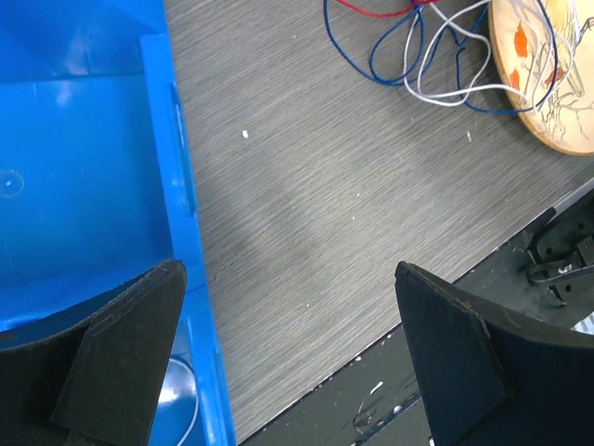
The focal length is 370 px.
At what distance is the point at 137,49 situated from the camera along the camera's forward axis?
209 millimetres

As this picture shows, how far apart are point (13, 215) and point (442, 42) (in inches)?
13.24

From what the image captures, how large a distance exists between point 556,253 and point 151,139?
0.343 metres

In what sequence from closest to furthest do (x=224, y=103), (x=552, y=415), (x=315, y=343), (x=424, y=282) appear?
(x=552, y=415)
(x=424, y=282)
(x=224, y=103)
(x=315, y=343)

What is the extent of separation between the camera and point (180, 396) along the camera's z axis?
0.830ft

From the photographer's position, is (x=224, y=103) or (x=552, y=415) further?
(x=224, y=103)

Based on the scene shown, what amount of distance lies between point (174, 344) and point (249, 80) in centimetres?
19.3

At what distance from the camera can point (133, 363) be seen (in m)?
0.101

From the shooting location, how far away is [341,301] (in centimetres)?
28.2

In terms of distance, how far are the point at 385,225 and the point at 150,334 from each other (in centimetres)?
21.2

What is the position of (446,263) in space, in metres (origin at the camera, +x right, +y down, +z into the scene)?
(0.124, 0.032, 0.301)

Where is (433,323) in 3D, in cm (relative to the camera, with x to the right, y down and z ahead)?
(4.1, 3.0, 10.9)

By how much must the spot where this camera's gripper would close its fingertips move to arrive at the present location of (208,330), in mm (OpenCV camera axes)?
(-47, 41, 56)

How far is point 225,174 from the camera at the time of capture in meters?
0.260

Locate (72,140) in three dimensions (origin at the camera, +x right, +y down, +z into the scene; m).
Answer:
(-0.146, -0.055, 0.234)

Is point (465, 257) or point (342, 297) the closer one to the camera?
point (342, 297)

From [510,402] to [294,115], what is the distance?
234 mm

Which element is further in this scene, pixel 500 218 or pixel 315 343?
pixel 500 218

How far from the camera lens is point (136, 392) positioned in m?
0.103

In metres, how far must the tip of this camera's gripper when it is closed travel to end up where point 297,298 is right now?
0.130

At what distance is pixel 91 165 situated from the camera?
23.7 centimetres

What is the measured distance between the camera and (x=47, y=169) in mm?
232

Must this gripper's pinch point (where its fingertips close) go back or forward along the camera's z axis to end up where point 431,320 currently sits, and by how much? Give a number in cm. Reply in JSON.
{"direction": "back", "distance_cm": 3.9}

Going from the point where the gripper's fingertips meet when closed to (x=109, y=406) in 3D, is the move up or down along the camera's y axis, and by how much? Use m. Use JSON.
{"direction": "down", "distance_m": 0.026}

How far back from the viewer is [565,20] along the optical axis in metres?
0.310

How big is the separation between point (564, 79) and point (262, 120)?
0.265 metres

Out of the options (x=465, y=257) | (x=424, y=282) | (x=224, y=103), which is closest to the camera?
(x=424, y=282)
